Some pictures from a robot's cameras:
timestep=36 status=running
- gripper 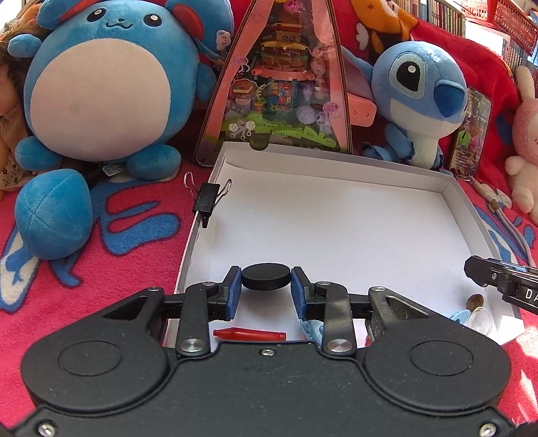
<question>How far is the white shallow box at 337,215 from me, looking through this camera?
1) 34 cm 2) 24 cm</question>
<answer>2</answer>
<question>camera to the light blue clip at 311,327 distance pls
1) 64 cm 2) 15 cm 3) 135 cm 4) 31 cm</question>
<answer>2</answer>
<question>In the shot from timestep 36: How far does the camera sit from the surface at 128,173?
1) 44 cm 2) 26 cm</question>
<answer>2</answer>
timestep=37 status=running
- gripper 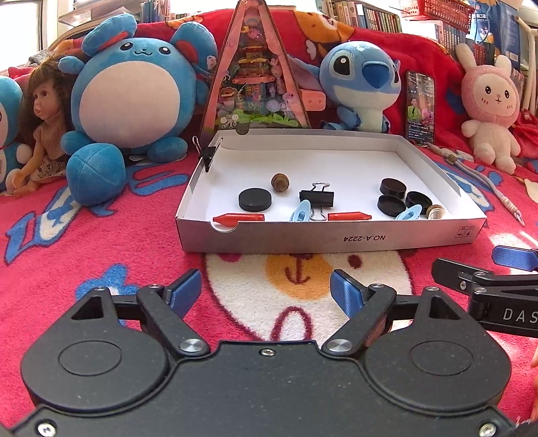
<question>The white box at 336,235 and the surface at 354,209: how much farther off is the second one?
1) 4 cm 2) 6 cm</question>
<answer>2</answer>
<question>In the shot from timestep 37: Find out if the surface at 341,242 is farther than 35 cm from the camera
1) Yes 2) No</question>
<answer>2</answer>
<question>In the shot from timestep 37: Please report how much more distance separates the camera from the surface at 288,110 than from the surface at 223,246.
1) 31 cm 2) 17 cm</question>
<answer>2</answer>
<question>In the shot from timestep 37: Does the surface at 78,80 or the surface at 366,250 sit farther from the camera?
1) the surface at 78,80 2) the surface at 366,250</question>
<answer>1</answer>
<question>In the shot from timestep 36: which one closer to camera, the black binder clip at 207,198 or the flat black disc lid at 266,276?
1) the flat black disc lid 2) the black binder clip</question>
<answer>1</answer>
